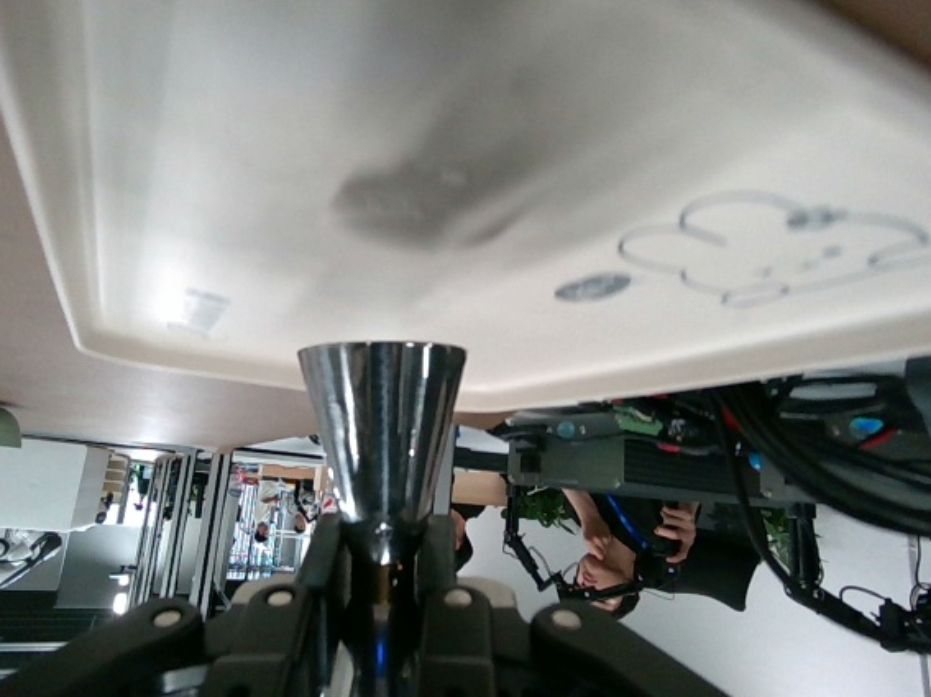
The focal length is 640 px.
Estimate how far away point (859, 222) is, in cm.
13.4
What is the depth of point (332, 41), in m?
0.092
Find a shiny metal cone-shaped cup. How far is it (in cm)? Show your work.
Position in the image: (383, 394)
Edge pixels: (382, 343), (382, 564)
Size in pixels = 564 − 343 = 221 px
True size ≈ 4.6 cm
Distance from the camera = focal length × true size ÷ size in pixels = 640 × 4.6 ÷ 221 = 13.3 cm
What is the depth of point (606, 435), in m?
0.449
